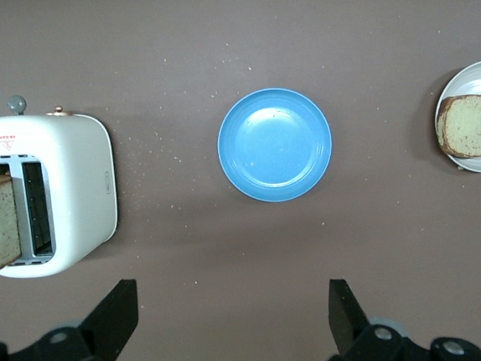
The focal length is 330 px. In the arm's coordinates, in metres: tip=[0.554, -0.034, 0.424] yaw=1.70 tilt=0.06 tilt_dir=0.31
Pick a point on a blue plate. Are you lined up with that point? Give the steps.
Blue plate: pixel (275, 142)
Where the gripper would land: (246, 162)
Offset right in the image: about 0.052 m
Offset up in the image: about 0.035 m
Image right, in the arm's axes = (cos(yaw), sin(yaw)) = (cos(1.70), sin(1.70)) = (-0.129, 0.992)
Image up, in the arm's axes = (-sin(yaw), cos(yaw)) = (-0.992, -0.129)
Move = offset right * image right + offset up * image up = 0.052 * (-0.129, 0.992) + 0.035 * (-0.992, -0.129) = (-0.041, 0.047) m
Goal = tip + move = (0.554, -0.034) + (-0.041, 0.047) = (0.513, 0.013) m
Distance to move = sqrt((-0.041)^2 + 0.047^2) = 0.062 m
Lined up (within 0.02 m)? 0.062 >= 0.02, so no
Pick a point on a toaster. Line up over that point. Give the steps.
Toaster: pixel (55, 154)
Where the gripper would land: (246, 162)
Offset right in the image: about -0.248 m
Offset up in the image: about 0.037 m
Image right, in the arm's axes = (cos(yaw), sin(yaw)) = (cos(1.70), sin(1.70)) = (-0.129, 0.992)
Image up, in the arm's axes = (-sin(yaw), cos(yaw)) = (-0.992, -0.129)
Move = offset right * image right + offset up * image up = -0.248 * (-0.129, 0.992) + 0.037 * (-0.992, -0.129) = (-0.005, -0.251) m
Goal = tip + move = (0.554, -0.034) + (-0.005, -0.251) = (0.549, -0.285) m
Distance to move = sqrt((-0.005)^2 + (-0.251)^2) = 0.251 m
Already lined up (within 0.02 m)? 0.251 >= 0.02, so no
